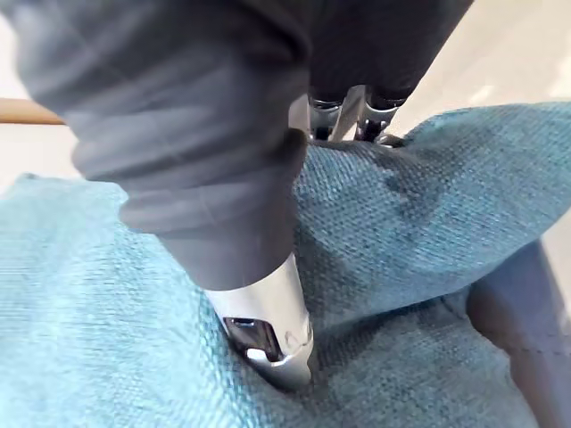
Roughly how far is the point at (198, 244) from the cushion at (427, 205) in the actual scene?
approximately 70 mm
Given 100 mm, is the cushion at (427, 205) nearer the camera than that? Return a boolean.
true
What is the true 3D distance from the point at (137, 255) to the point at (329, 208)?
approximately 66 mm
